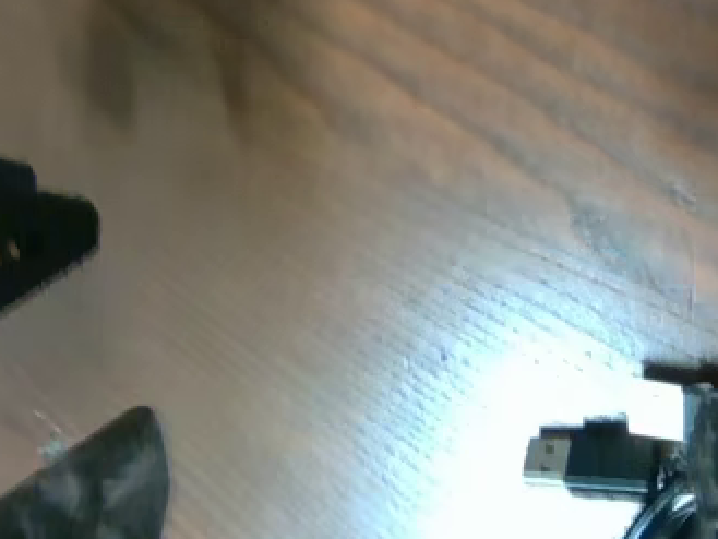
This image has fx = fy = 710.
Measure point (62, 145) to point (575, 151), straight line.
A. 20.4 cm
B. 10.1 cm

A. 20.4 cm

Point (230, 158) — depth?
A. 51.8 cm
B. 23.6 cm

B. 23.6 cm

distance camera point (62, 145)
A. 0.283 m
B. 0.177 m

A. 0.283 m

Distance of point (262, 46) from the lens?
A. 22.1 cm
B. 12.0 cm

A. 22.1 cm

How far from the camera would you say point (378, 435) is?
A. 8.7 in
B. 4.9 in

A. 8.7 in

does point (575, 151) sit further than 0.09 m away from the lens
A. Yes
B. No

A. Yes

